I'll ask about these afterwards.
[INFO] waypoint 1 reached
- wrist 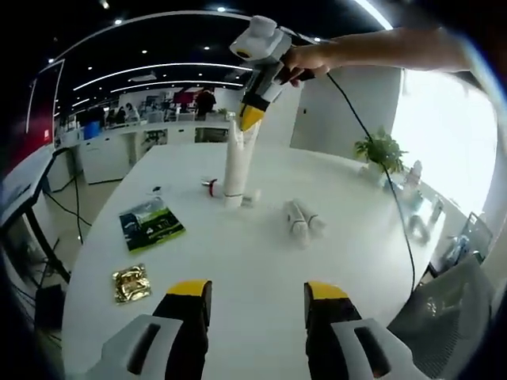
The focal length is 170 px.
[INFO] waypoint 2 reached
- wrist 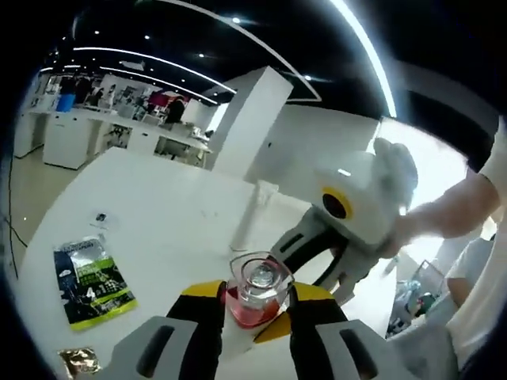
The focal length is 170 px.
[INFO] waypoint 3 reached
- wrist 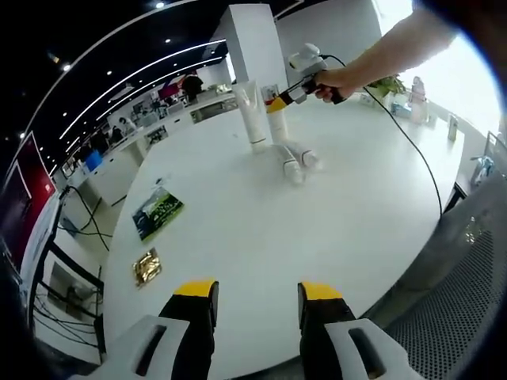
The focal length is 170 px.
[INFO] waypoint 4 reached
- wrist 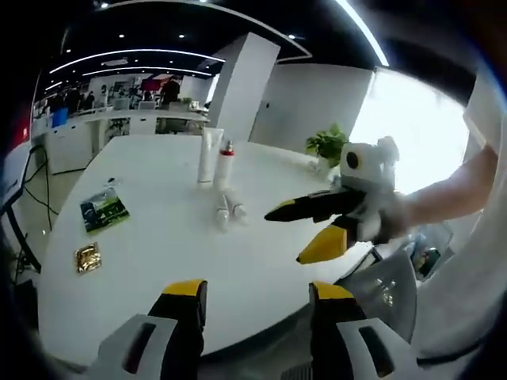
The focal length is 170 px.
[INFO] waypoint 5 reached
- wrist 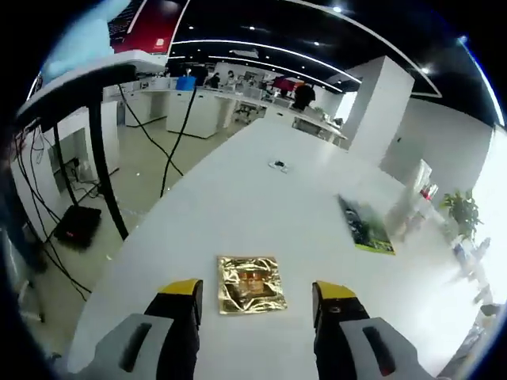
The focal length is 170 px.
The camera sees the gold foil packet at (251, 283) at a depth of 15.5 cm.
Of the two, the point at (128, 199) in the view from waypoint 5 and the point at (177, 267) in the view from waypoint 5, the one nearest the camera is the point at (177, 267) in the view from waypoint 5.
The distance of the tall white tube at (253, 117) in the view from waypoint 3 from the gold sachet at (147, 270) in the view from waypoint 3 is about 38.0 cm.
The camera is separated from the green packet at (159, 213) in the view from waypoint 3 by 32.3 cm.
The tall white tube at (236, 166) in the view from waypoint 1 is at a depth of 29.6 cm.
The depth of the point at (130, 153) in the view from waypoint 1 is 208.7 cm.
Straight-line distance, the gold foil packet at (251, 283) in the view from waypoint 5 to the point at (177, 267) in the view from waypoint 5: 7.7 cm.
